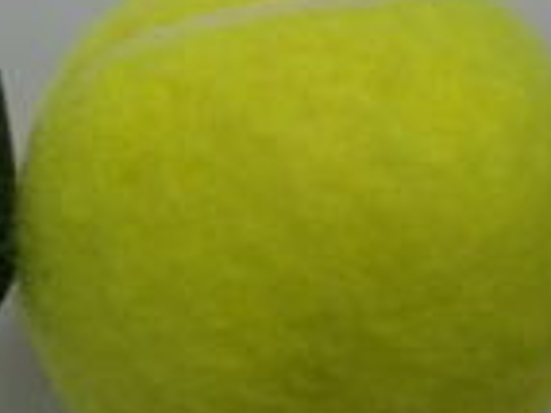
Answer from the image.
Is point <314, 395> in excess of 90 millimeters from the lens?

no

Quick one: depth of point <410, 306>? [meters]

0.067 meters

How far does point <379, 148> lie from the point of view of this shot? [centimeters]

6.6 centimeters

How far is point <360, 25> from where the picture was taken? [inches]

2.8 inches

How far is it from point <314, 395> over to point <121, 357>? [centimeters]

1.7 centimeters

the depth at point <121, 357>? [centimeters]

7.2 centimeters

